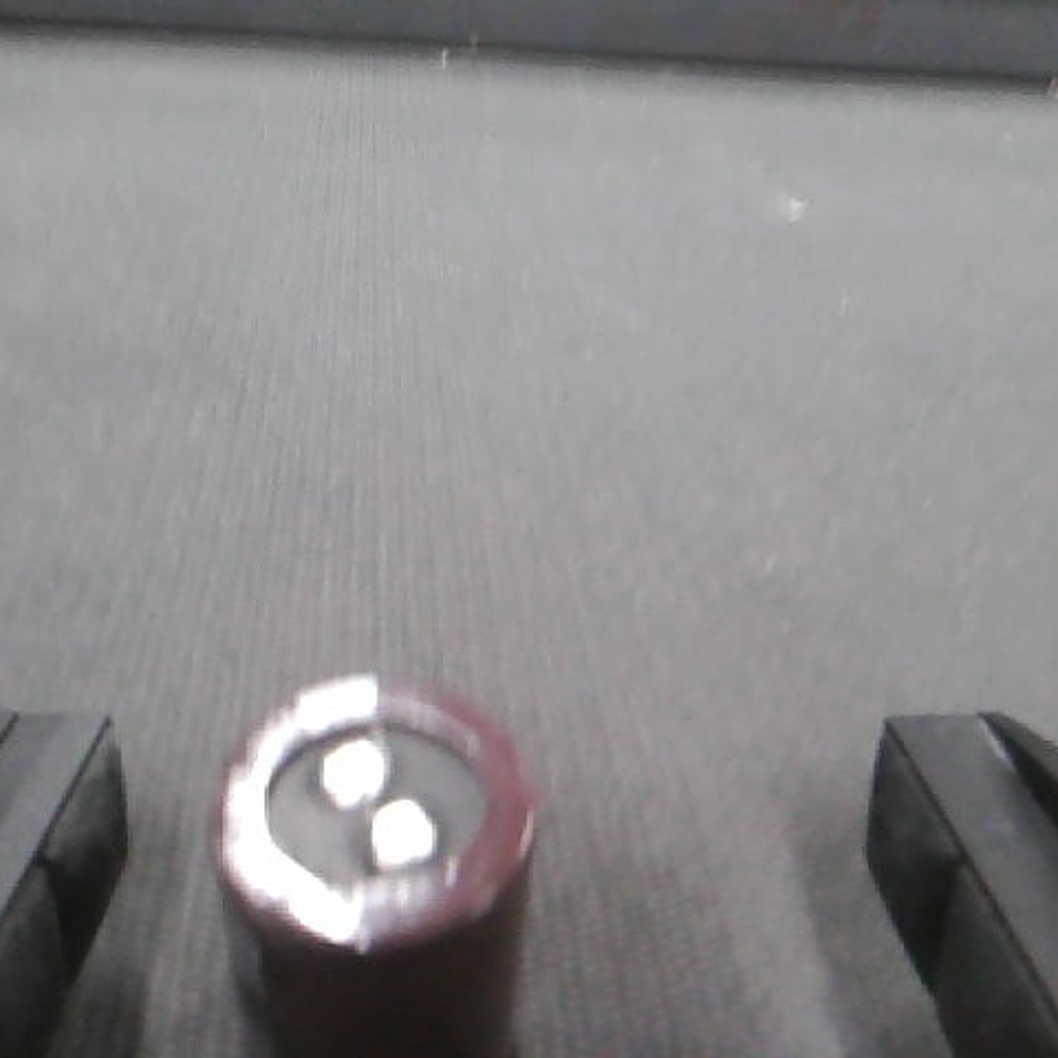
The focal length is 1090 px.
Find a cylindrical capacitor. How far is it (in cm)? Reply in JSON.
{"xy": [373, 827], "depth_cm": 9.5}
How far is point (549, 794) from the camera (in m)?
0.154
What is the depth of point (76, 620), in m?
0.173
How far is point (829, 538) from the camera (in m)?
0.211
